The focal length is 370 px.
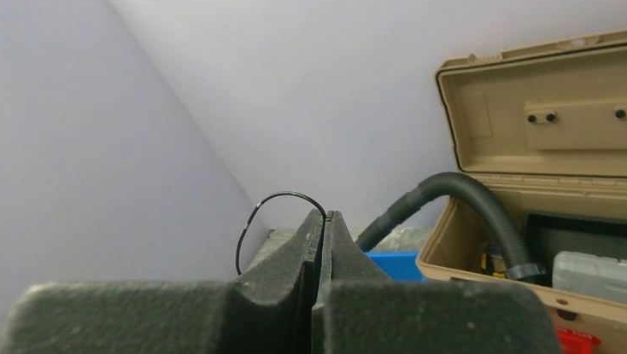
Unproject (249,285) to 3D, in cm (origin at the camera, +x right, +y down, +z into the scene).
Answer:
(-1.3, 2.2, 7.6)

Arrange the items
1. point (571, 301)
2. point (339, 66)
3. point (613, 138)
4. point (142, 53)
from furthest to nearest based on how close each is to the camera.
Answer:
point (142, 53) > point (339, 66) > point (613, 138) > point (571, 301)

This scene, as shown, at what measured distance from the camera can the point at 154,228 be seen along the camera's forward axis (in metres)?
0.937

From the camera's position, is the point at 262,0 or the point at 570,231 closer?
the point at 570,231

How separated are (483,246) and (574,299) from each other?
0.315 meters

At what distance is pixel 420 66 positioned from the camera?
2.211ft

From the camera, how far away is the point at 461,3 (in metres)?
0.574

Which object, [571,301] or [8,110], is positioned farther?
[8,110]

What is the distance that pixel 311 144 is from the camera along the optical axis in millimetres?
927

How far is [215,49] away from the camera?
2.846 ft

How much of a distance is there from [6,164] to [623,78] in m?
1.041

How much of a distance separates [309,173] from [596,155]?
2.078ft

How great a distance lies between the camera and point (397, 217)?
785mm

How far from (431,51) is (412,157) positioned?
0.806 ft

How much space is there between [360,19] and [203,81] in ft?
1.512

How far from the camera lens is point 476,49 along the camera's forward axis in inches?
23.88

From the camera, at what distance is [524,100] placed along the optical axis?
1.981 feet

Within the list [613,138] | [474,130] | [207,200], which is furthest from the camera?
[207,200]

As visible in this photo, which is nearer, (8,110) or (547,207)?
(547,207)

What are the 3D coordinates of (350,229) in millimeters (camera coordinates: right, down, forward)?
(107, 151, 1062)

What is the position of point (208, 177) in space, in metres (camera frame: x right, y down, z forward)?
(-0.299, 0.002, 1.080)

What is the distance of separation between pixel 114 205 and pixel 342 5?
65.6 centimetres

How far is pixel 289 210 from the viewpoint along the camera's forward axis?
113.9 centimetres
